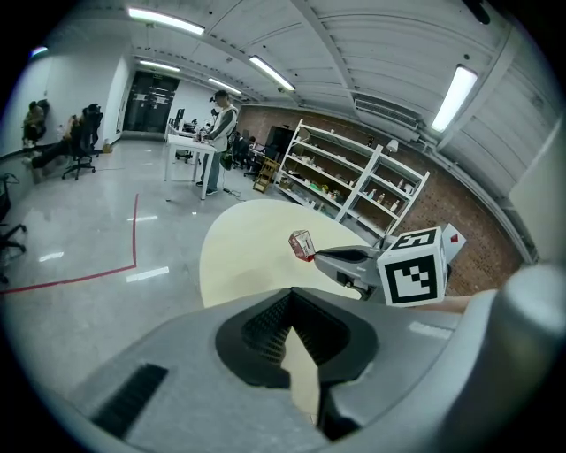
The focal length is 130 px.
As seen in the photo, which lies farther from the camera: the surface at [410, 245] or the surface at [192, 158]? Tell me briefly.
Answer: The surface at [192, 158] lies farther out.
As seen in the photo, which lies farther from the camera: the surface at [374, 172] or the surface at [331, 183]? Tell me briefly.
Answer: The surface at [331, 183] lies farther out.
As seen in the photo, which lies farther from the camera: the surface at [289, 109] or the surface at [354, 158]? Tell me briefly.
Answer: The surface at [289, 109] lies farther out.
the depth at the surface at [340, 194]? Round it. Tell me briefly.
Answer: Maybe 276 centimetres.
